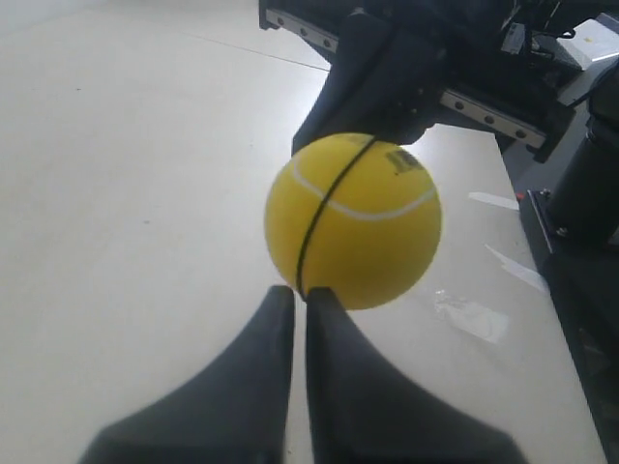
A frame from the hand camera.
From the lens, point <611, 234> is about 0.435 m away.
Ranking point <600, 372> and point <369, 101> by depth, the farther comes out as point <600, 372>.
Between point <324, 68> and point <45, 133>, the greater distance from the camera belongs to point <324, 68>.
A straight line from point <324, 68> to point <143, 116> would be 0.348 m long.
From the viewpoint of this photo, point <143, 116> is 0.534 m away.
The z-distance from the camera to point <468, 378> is 0.319 m.
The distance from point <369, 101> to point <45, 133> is 0.399 m.
